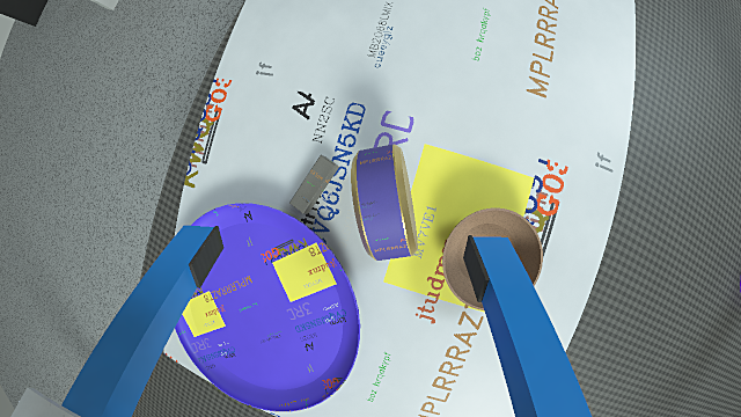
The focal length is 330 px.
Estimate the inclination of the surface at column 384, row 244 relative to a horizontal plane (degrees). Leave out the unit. 42
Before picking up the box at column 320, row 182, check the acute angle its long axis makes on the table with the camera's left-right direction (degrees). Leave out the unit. 55
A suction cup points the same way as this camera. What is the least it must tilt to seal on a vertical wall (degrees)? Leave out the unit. 80
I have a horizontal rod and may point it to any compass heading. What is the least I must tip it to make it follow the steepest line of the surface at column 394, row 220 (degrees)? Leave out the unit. 17
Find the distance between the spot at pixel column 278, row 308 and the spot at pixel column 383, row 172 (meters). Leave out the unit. 0.185
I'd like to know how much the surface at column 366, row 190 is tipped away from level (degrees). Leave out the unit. 12
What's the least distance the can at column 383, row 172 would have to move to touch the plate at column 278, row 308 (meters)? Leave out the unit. 0.035
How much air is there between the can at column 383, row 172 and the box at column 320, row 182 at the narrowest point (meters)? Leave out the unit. 0.027
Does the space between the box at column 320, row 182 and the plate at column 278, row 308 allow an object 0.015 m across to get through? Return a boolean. False
